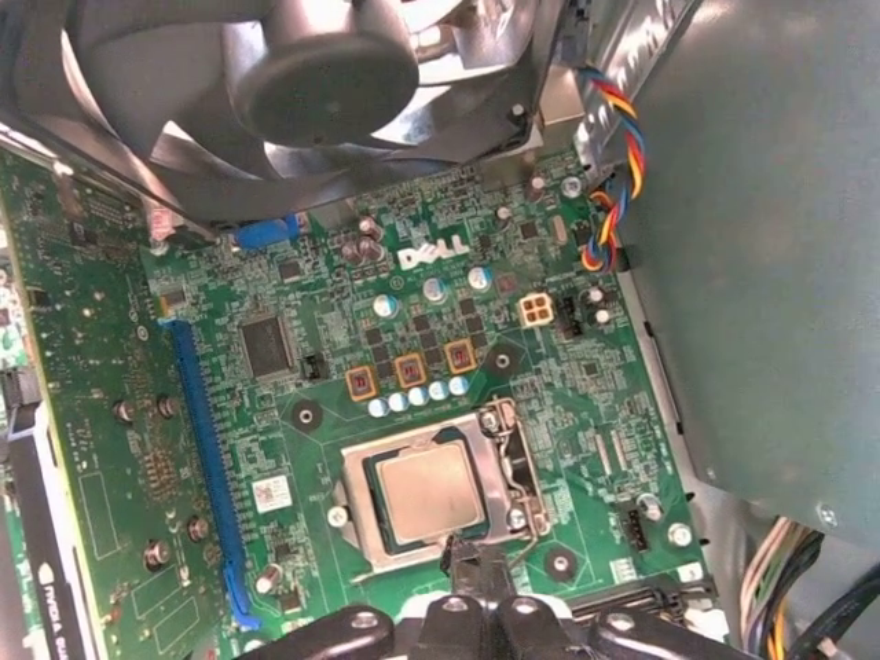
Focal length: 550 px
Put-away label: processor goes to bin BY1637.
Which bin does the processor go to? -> BY1637
How wide does the cpu located at <429, 492> measure, in centimetres? -> 3 cm
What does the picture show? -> A gripper reaches towards the processor on a Dell motherboard inside an open computer case, with a large fan at the top.
Okay, the black fan located at <318, 83> versus the cpu located at <429, 492>: which one's closer to the camera? -> the black fan
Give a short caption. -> Gripper working inside a desktop computer
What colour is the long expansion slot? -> Blue
